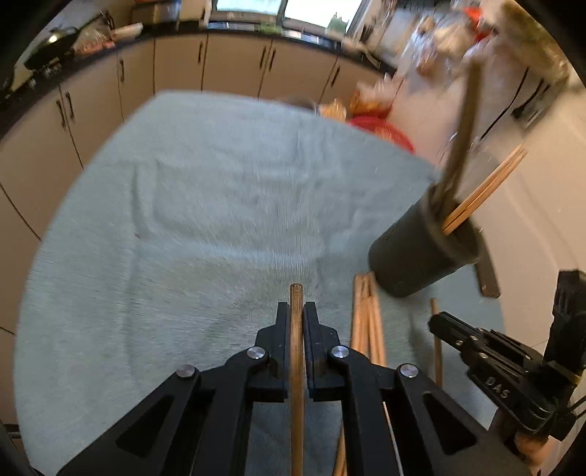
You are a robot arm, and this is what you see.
**Question:** In this picture, how far from the camera is the dark utensil holder? Answer NOT_FOUND if you can't see it.
**Answer:** 0.171 m.

**Question:** Find a wooden stick. Give the pixel, then the depth in meters. Answer NOT_FOUND if you can't see it.
**Answer:** (x=296, y=293), 0.129 m

**Question:** How much distance separates the camera from the spot at (x=477, y=204)?
**Answer:** 0.162 m.

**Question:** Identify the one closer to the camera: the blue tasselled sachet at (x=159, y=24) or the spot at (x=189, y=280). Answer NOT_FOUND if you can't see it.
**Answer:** NOT_FOUND

